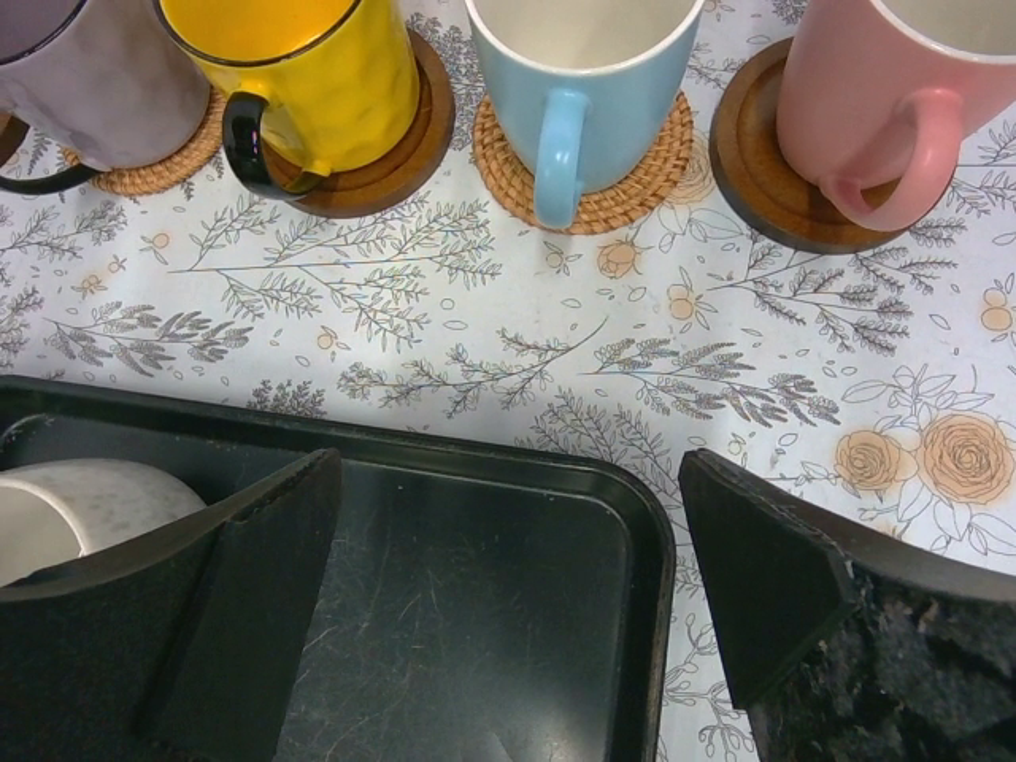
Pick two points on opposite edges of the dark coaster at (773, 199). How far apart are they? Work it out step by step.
Physical size ≈ 9.7 cm
Opposite edges: (734, 78), (836, 252)
Size in the image = √((836 − 734)² + (252 − 78)²) = 202 px
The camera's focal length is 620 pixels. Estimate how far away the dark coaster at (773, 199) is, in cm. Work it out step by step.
Depth = focal length × physical size ÷ size in the image = 620 × 9.7 ÷ 202 = 29.8 cm
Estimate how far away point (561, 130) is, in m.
0.197
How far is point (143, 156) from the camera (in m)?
0.307
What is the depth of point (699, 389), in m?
0.280
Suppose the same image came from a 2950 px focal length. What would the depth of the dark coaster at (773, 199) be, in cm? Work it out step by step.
Depth = focal length × physical size ÷ size in the image = 2950 × 9.7 ÷ 202 = 141.7 cm
